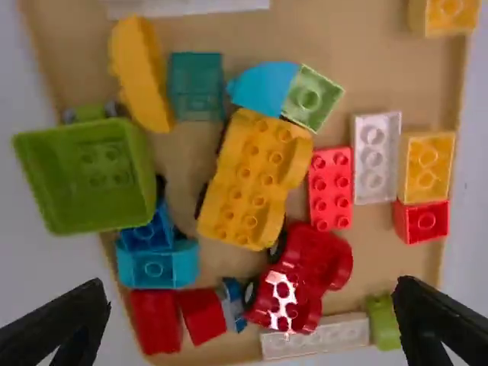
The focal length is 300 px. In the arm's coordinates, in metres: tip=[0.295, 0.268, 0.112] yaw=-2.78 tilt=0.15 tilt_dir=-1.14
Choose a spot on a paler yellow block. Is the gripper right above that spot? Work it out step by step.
Paler yellow block: pixel (264, 156)
Where the gripper would land: (253, 187)
Offset right in the picture ≈ 0.007 m
Offset up in the picture ≈ 0.021 m
Picture right, in the arm's axes = (cos(yaw), sin(yaw)) = (cos(-2.78), sin(-2.78)) = (-0.935, -0.354)
Picture up, in the arm's axes = (-sin(yaw), cos(yaw)) = (0.354, -0.935)
Move = offset right × picture right + offset up × picture up = 0.007 × (-0.935, -0.354) + 0.021 × (0.354, -0.935) = (0.001, -0.022) m
Goal = tip + move = (0.295, 0.268) + (0.001, -0.022) = (0.296, 0.246) m
Distance to move = √(0.001² + (-0.022)²) = 0.022 m
Lined up (within 0.02 m)? 0.022 ≥ 0.02, so no
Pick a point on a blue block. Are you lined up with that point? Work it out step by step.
Blue block: pixel (260, 89)
Where the gripper would land: (253, 187)
Offset right in the picture ≈ 0.004 m
Offset up in the picture ≈ 0.062 m
Picture right, in the arm's axes = (cos(yaw), sin(yaw)) = (cos(-2.78), sin(-2.78)) = (-0.935, -0.354)
Picture up, in the arm's axes = (-sin(yaw), cos(yaw)) = (0.354, -0.935)
Move = offset right × picture right + offset up × picture up = 0.004 × (-0.935, -0.354) + 0.062 × (0.354, -0.935) = (0.018, -0.059) m
Goal = tip + move = (0.295, 0.268) + (0.018, -0.059) = (0.313, 0.209) m
Distance to move = √(0.018² + (-0.059)²) = 0.062 m
Lined up (within 0.02 m)? 0.062 ≥ 0.02, so no
